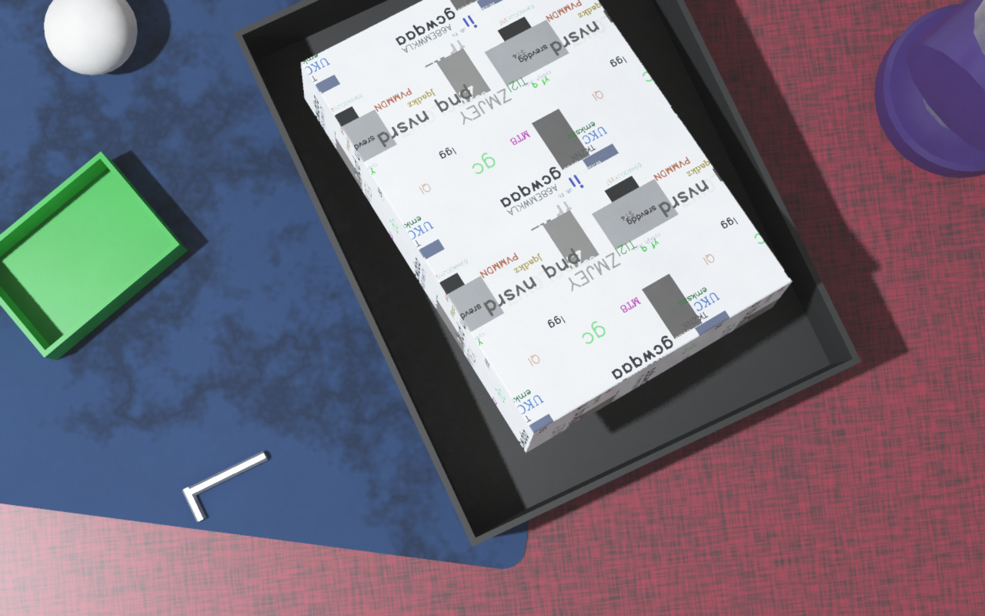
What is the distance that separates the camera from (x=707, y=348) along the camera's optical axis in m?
1.176

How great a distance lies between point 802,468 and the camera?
3.847 feet

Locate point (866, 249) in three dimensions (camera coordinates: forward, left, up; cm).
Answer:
(118.8, -28.1, 4.4)

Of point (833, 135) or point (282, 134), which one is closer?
point (282, 134)

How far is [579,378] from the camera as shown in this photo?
3.349 ft

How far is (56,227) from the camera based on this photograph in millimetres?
1183

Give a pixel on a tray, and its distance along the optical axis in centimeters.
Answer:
(81,256), 118.1 centimeters

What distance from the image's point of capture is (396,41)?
108.6 centimetres

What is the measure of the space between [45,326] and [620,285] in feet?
1.439

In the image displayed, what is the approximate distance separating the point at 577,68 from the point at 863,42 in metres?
0.254

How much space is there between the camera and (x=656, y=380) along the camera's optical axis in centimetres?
117.4

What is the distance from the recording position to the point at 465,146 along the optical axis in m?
1.065

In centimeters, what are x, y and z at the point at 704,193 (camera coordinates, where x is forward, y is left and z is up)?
(106.6, -14.3, 7.7)

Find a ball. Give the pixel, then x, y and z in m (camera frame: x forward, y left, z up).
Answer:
[91, 34], at (1.135, 0.288, 0.196)

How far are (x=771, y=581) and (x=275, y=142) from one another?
0.494 metres

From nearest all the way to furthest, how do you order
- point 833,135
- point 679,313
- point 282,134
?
point 679,313 → point 282,134 → point 833,135

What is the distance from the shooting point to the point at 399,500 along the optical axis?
3.832 ft

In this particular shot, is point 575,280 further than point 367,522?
No

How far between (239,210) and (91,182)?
11.3 centimetres
